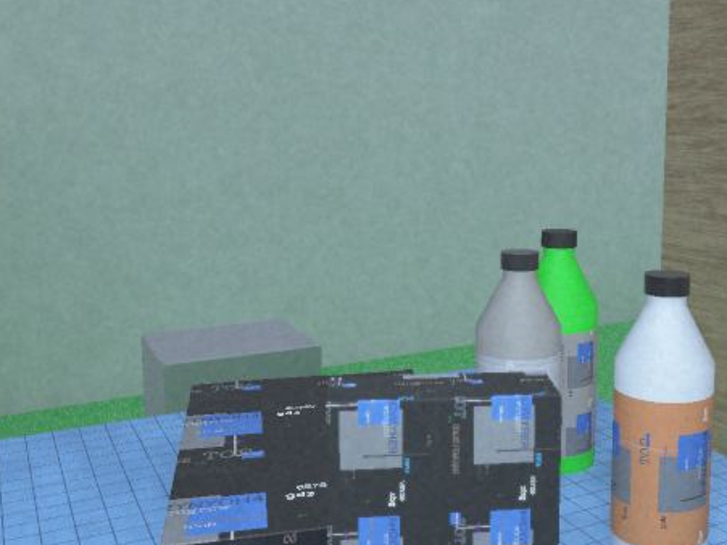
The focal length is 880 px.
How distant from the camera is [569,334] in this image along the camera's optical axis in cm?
70.4

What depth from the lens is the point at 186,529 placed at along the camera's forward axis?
539mm

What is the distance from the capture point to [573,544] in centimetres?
60.7

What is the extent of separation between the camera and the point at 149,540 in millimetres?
650

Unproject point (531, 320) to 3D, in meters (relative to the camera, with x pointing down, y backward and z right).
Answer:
(0.036, -0.652, 0.125)

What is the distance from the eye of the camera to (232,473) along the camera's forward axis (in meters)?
0.62

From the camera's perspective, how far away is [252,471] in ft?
2.03

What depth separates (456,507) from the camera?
14.72 inches

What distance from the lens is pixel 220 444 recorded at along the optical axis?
0.67 metres

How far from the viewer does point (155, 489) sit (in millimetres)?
737
